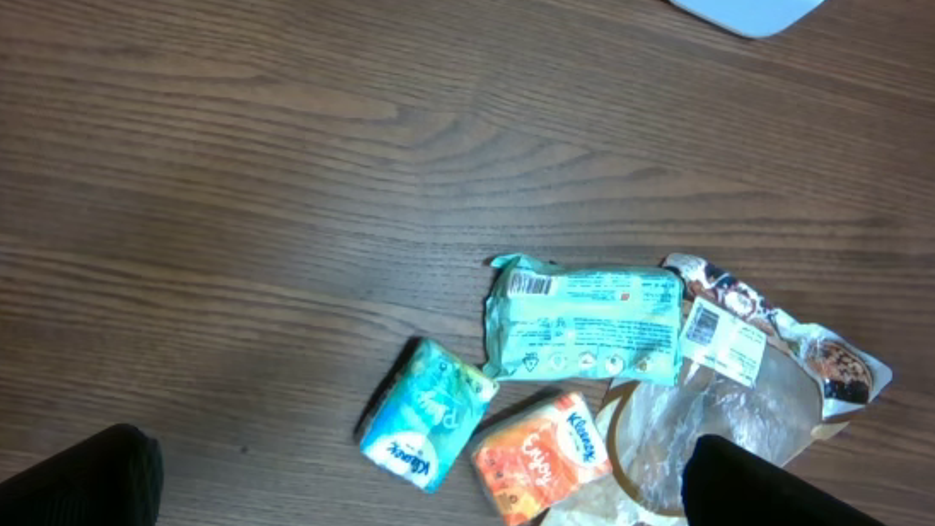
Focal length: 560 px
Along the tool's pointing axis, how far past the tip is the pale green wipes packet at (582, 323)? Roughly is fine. Roughly 21 cm ahead of the tips.
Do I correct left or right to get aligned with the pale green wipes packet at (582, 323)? Right, no doubt.
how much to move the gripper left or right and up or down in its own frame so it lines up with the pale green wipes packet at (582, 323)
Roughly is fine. You'd move 10 cm right and 11 cm down.
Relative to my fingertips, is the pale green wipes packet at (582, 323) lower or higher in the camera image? The pale green wipes packet at (582, 323) is higher in the camera image.
